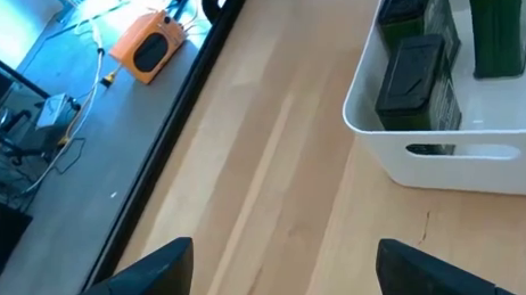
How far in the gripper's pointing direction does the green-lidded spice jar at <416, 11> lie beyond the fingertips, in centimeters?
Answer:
Approximately 17.6 cm.
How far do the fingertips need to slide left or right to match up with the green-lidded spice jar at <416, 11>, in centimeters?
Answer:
10.2 cm right.
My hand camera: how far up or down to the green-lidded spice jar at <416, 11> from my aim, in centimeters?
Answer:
8.8 cm up.
